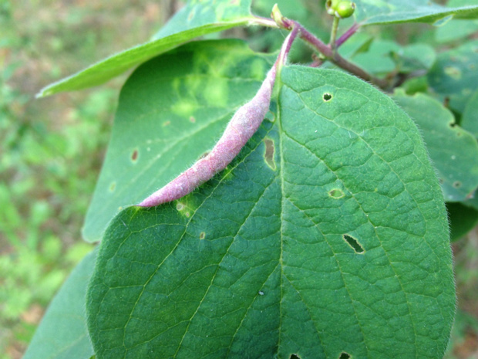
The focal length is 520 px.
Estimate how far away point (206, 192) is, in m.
0.058
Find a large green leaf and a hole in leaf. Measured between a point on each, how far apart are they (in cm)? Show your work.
Large green leaf: pixel (171, 120), depth ~ 7.5 cm
Hole in leaf: pixel (269, 153), depth ~ 6.0 cm
Gap in the image plane ~ 1.4 cm
Depth gap = 7.5 - 6.0 = 1.5 cm
Straight-line distance = sqrt(gap in the image plane**2 + depth gap**2) = sqrt(1.4**2 + 1.5**2) = 2.1 cm
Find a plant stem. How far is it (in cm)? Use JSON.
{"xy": [326, 50], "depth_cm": 7.0}
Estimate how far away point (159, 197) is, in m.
0.056
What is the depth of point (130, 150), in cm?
7.7
